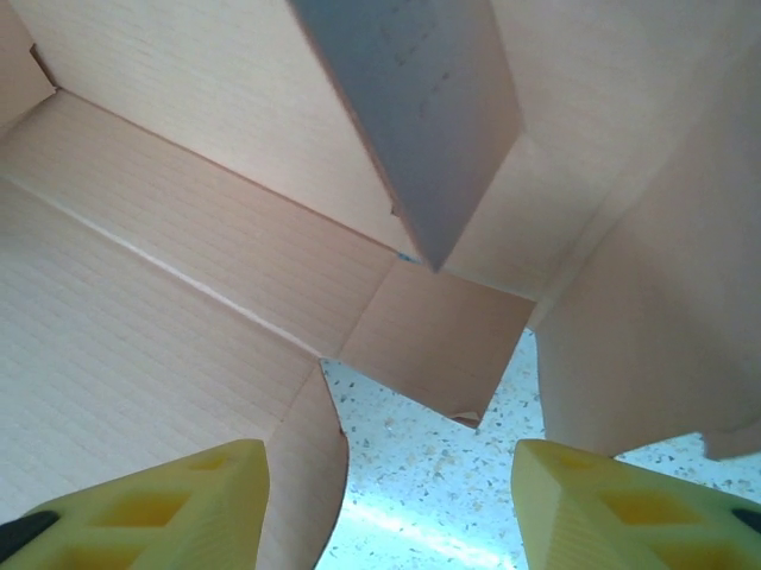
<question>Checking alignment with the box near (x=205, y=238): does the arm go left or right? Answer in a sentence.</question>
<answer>In this image, the box near (x=205, y=238) sits on the gripper's left.</answer>
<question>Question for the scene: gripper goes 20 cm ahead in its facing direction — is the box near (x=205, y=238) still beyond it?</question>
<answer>No.</answer>
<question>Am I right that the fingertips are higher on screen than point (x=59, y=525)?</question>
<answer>Yes.</answer>
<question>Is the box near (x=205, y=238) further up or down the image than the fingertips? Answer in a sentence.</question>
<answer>The box near (x=205, y=238) is further up in the image.</answer>
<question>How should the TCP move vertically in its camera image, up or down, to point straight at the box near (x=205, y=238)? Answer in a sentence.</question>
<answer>To be aimed dead at the box near (x=205, y=238), I should move in my camera view up.</answer>
